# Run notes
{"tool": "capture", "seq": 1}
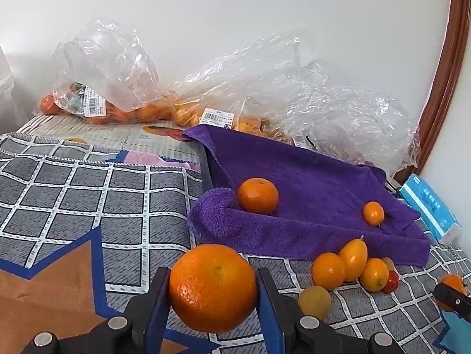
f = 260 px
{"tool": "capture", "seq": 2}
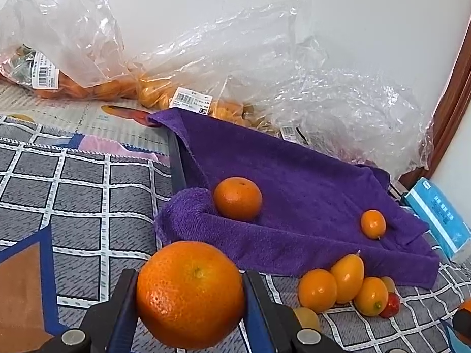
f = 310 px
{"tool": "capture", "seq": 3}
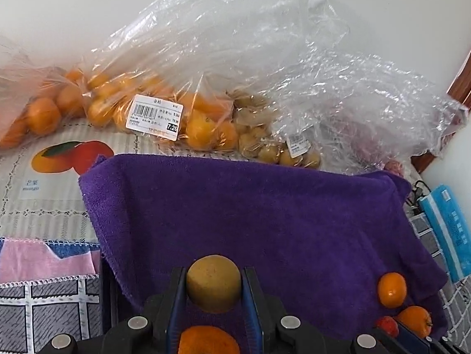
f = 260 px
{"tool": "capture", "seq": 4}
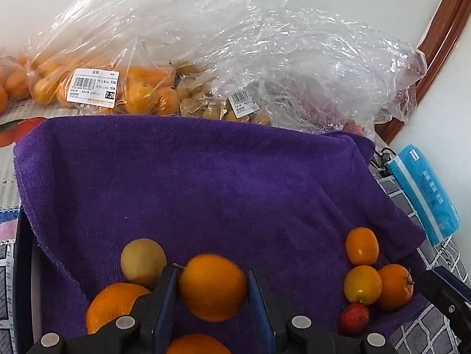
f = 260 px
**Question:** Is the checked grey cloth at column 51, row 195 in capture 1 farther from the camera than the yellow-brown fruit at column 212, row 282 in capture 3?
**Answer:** Yes

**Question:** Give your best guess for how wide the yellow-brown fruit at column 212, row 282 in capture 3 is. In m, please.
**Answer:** Approx. 0.024 m

